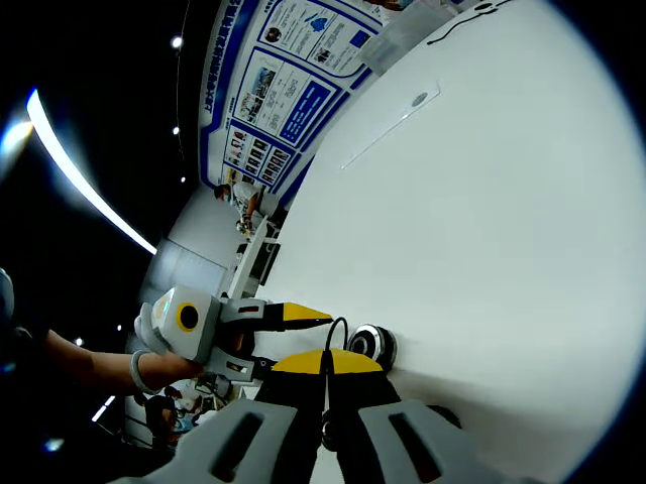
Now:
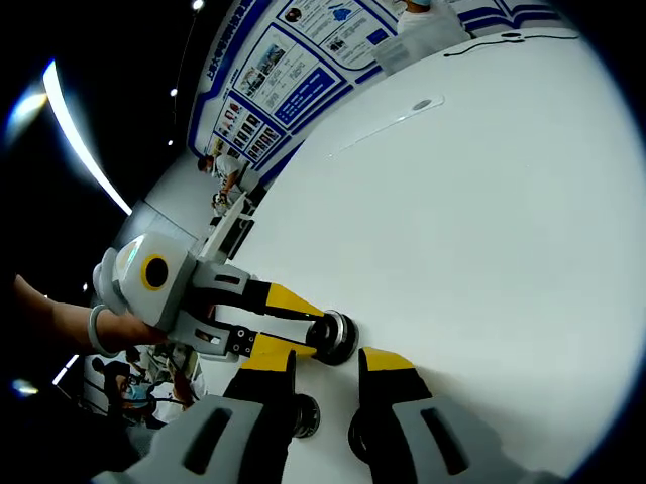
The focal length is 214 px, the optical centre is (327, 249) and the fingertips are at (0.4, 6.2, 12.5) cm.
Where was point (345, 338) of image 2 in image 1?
[383, 350]
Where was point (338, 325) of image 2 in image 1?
[375, 338]
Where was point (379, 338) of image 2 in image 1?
[415, 347]
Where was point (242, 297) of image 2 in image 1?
[264, 320]
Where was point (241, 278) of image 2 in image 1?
[259, 306]
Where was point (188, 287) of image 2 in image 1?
[217, 324]
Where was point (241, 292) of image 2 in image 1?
[262, 316]
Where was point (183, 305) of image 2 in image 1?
[215, 341]
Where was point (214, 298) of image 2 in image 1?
[241, 329]
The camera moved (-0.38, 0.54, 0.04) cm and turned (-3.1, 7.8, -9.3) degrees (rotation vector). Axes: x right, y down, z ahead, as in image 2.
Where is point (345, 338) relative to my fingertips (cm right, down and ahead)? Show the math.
Same point in image 1: (383, 350)
Lens distortion: small
Without the rotation = (383, 350) rotated by (3.1, -7.8, 9.3) degrees = (337, 339)
Shift in x = 337 - 345 = -8 px, too small to triangulate
Depth by eye: about 14.3 cm
Right of the camera: about 1.3 cm
Down from the camera: about 6.4 cm
From the fingertips = (right, down, depth) - fingertips = (1.3, 6.4, 14.3) - (0.4, 6.2, 12.5) = (0.9, 0.2, 1.8) cm
Would closing now pinch that exact spot? no
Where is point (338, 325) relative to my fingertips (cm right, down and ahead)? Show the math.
Same point in image 1: (375, 338)
Lens distortion: small
Without the rotation = (375, 338) rotated by (3.1, -7.8, 9.3) degrees = (331, 327)
Shift in x = 331 - 338 = -7 px, too small to triangulate
Depth by eye: about 14.9 cm
Right of the camera: about 0.8 cm
Down from the camera: about 5.5 cm
From the fingertips = (right, down, depth) - fingertips = (0.8, 5.5, 14.9) - (0.4, 6.2, 12.5) = (0.4, -0.7, 2.4) cm
Would closing now pinch that exact spot? no
